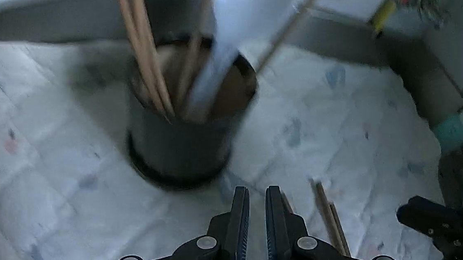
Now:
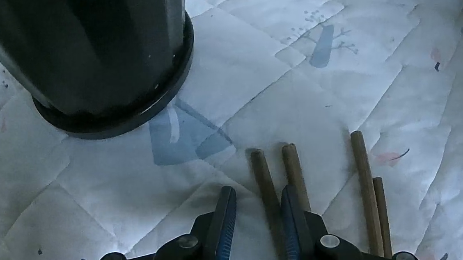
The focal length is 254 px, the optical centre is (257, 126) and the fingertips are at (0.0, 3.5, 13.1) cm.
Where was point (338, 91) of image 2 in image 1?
[306, 159]
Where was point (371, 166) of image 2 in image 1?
[327, 198]
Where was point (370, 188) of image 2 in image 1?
[328, 209]
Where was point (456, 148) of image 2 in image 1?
[381, 183]
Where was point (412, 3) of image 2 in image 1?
[350, 91]
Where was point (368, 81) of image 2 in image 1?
[323, 151]
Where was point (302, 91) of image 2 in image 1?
[287, 161]
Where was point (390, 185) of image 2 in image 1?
[339, 207]
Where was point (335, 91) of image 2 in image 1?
[304, 159]
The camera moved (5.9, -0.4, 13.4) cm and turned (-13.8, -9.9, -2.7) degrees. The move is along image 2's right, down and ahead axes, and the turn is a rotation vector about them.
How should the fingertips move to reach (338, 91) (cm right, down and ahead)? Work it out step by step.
Same point in image 1: (306, 159)
Lens distortion: too large to triangulate
Estimated depth ≈ 16.2 cm
Right of the camera ≈ 5.4 cm
Down from the camera ≈ -2.3 cm
Offset = (right, down, depth) - fingertips = (5.4, -2.3, 16.2) - (0.0, 3.5, 13.1) = (5.4, -5.8, 3.1) cm
Between the fingers? no
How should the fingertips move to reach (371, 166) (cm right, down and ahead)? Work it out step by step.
Same point in image 1: (327, 198)
Lens distortion: too large to triangulate
Estimated depth ≈ 14.8 cm
Right of the camera ≈ 7.2 cm
Down from the camera ≈ 2.5 cm
Offset = (right, down, depth) - fingertips = (7.2, 2.5, 14.8) - (0.0, 3.5, 13.1) = (7.2, -1.0, 1.7) cm
Between the fingers? no
